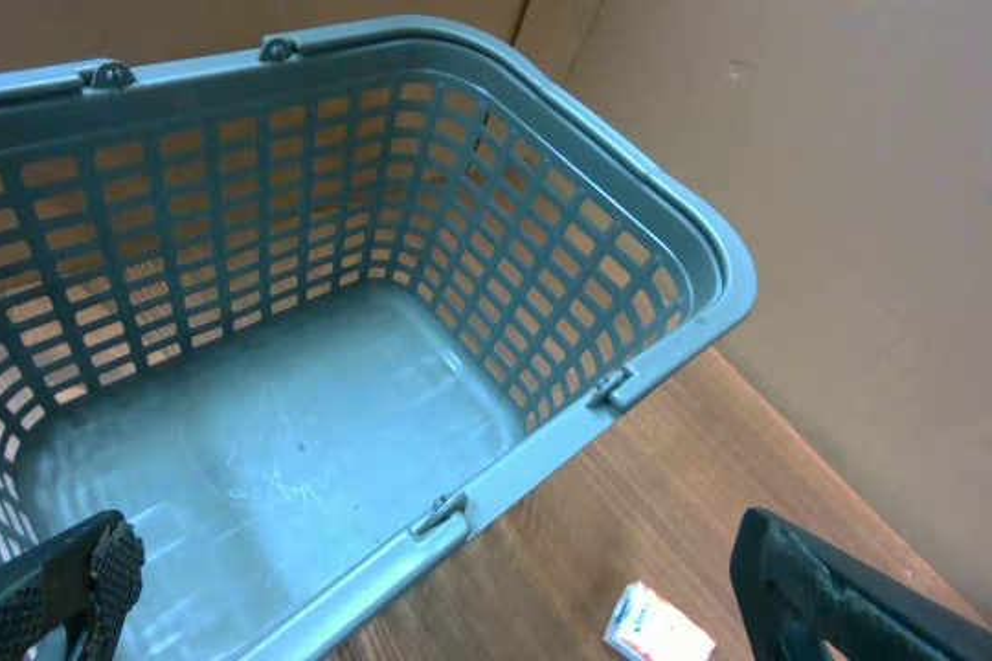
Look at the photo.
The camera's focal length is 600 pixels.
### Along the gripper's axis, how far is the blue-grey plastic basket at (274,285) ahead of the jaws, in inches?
15.6

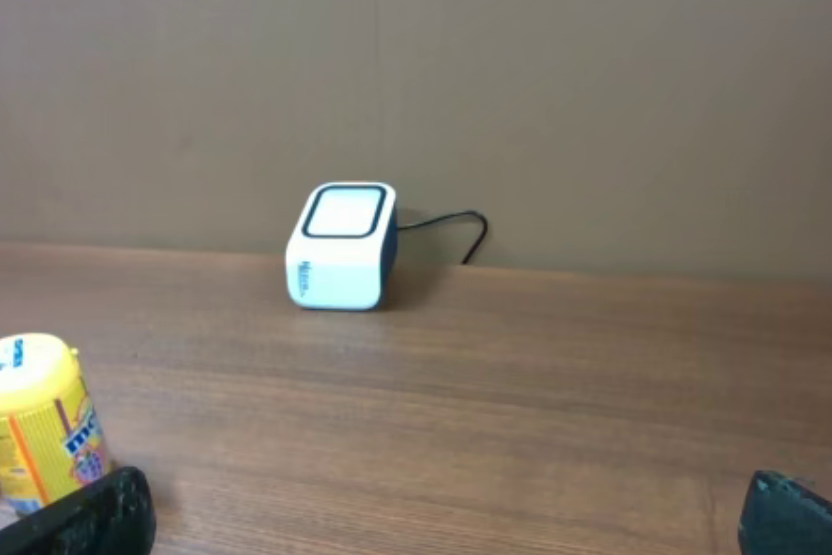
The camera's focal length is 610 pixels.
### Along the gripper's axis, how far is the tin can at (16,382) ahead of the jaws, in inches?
7.5

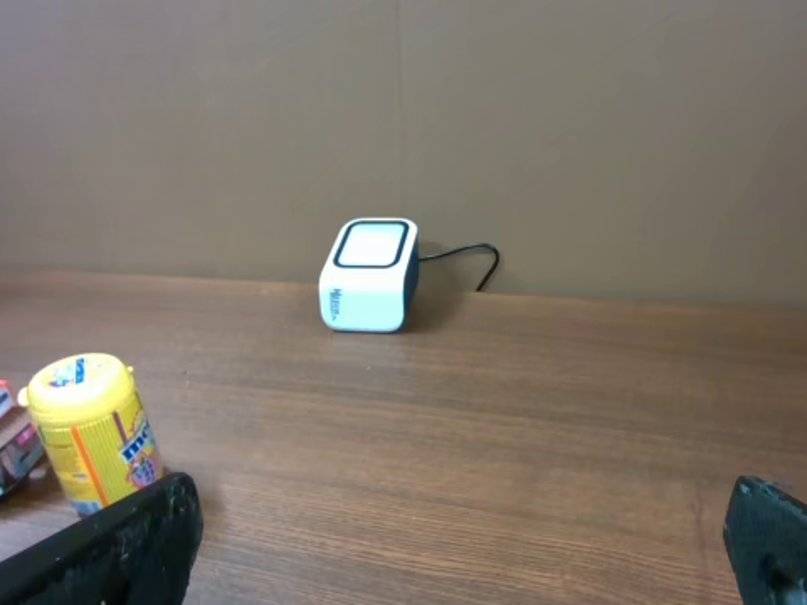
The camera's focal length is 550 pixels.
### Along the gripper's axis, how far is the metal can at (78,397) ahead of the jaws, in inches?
7.5

